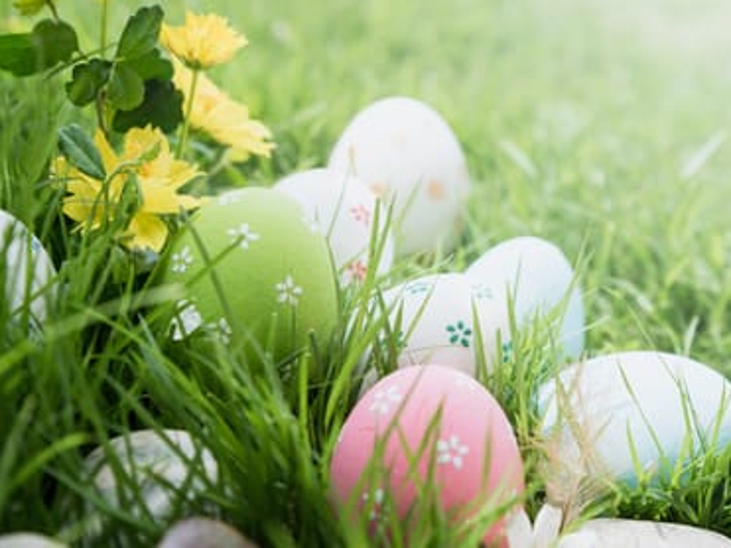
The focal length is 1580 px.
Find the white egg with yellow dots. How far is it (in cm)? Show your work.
Location: (408, 170)
Endpoints: (369, 105), (454, 241)
Apparent span = √((454 − 369)² + (241 − 105)²) = 160 px
Real span ≈ 5.7 cm
Distance = focal length × real span ÷ apparent span = 1580 × 5.7 ÷ 160 = 56.3 cm
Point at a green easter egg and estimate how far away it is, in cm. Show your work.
Location: (253, 274)
Endpoints: (188, 225), (330, 336)
Apparent span = √((330 − 188)² + (336 − 225)²) = 180 px
Real span ≈ 4.9 cm
Distance = focal length × real span ÷ apparent span = 1580 × 4.9 ÷ 180 = 43.0 cm
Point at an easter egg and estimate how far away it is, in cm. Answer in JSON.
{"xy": [639, 412], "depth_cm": 43.2}
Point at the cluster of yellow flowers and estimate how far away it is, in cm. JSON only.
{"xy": [192, 58], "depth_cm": 44.1}
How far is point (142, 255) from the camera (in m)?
0.428
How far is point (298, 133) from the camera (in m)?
0.640
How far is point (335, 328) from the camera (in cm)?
43.3
